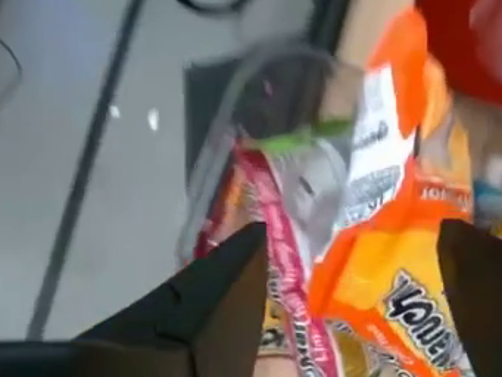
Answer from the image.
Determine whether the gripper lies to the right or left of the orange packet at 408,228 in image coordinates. left
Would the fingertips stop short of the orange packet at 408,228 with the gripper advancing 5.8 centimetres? no
